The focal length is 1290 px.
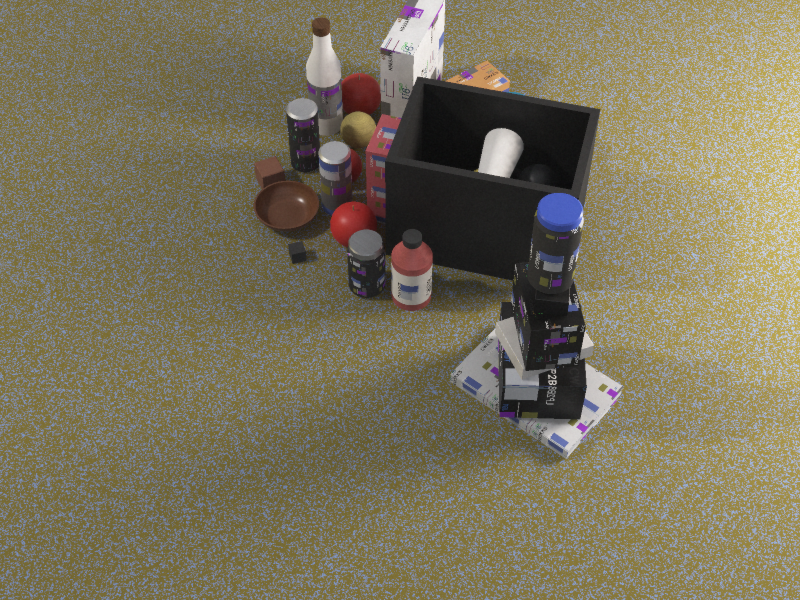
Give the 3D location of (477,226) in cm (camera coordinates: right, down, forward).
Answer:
(12.2, -11.6, 202.8)

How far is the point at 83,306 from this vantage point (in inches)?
81.49

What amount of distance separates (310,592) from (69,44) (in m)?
1.249

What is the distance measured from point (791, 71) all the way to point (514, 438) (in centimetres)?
99.7

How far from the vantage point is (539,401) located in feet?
6.164

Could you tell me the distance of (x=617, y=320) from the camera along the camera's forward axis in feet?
6.745

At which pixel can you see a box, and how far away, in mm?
(411, 52), 2160 mm

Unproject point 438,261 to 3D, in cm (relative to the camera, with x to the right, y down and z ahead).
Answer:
(6.3, -6.3, 211.9)

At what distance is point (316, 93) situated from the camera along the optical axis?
2.241m

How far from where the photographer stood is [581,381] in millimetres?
1852

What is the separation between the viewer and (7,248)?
214.6 centimetres

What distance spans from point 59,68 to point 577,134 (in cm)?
100.7

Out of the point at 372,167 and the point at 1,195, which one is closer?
the point at 372,167

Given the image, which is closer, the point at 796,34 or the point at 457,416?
the point at 457,416

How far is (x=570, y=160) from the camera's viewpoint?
212.5cm

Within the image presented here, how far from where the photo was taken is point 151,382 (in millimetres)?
1977

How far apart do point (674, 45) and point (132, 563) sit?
1.420 metres

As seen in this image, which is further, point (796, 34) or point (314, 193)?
point (796, 34)
